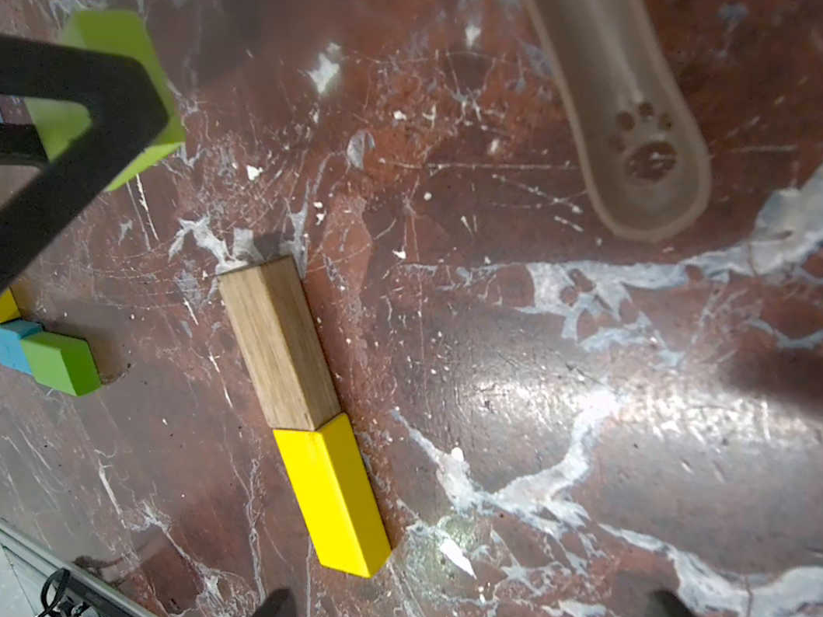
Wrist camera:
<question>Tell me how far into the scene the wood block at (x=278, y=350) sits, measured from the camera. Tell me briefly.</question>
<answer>0.189 meters or so.</answer>
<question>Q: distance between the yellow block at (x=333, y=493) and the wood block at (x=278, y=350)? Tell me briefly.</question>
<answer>It's about 0.056 meters.</answer>
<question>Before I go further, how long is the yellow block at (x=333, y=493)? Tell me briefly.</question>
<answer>Maybe 0.060 meters.</answer>
